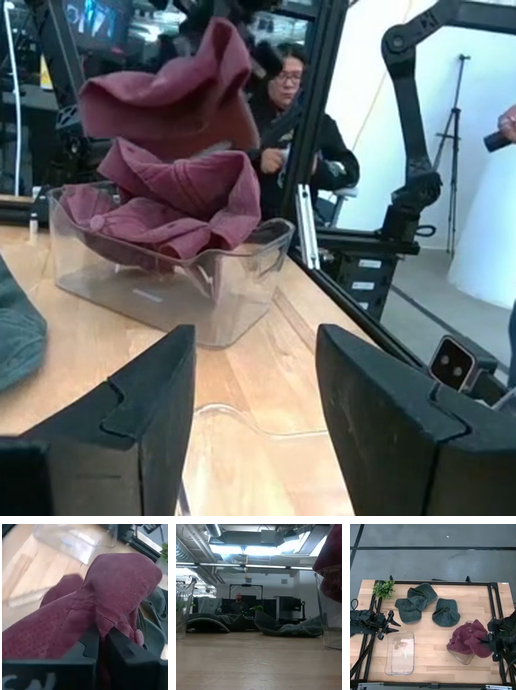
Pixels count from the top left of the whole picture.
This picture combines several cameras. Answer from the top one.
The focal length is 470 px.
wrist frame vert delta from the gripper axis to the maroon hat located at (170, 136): 1.1 centimeters up
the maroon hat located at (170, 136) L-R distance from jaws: 6.5 centimeters left
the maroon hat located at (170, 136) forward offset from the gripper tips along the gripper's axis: 43.9 centimeters
